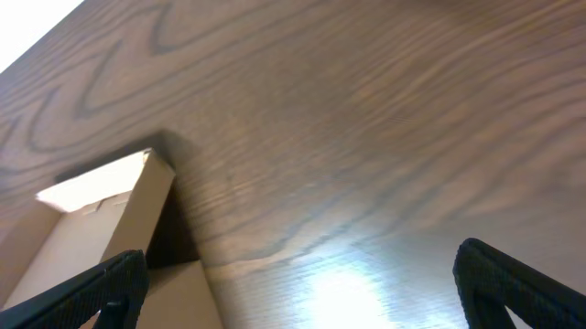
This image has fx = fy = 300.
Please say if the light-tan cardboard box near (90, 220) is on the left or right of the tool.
Left!
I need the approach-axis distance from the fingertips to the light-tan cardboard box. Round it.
It's 8 in.
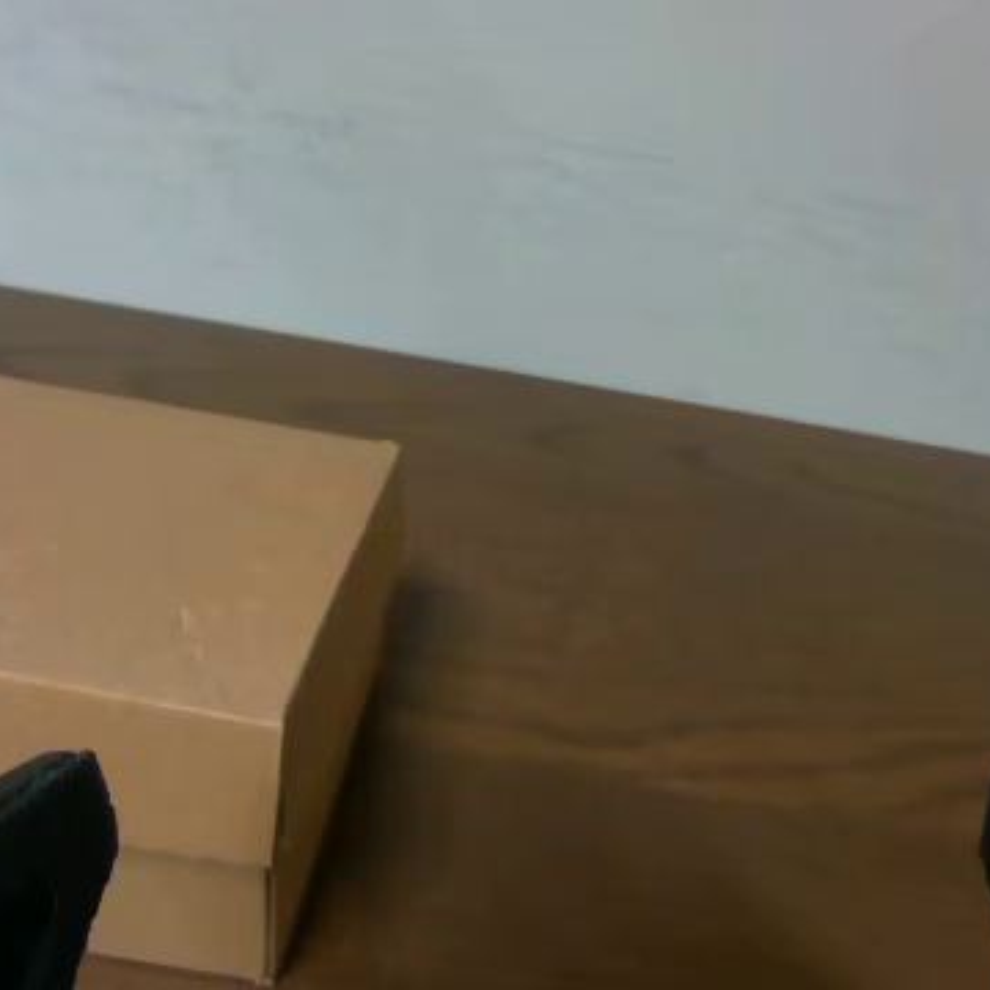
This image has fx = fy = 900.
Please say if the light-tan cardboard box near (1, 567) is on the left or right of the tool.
Left!
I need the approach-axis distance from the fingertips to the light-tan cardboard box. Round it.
It's 5 in.
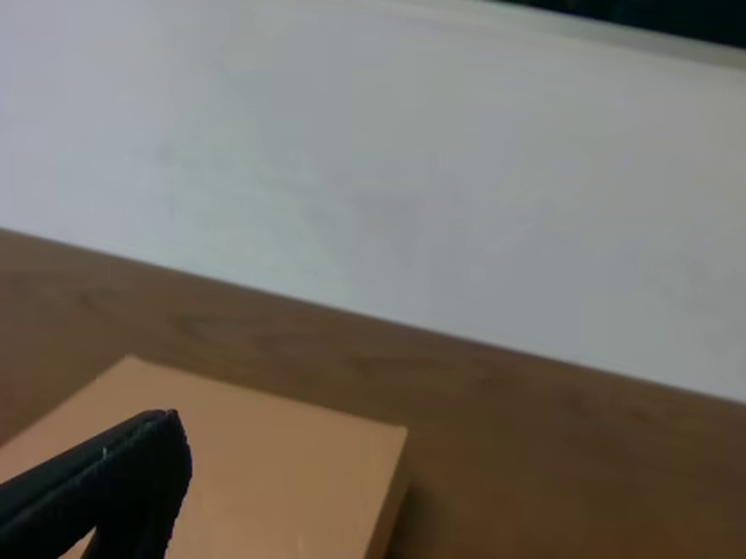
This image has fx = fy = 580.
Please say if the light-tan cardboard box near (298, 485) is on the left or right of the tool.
Left!
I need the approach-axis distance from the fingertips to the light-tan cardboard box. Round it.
It's 6 in.
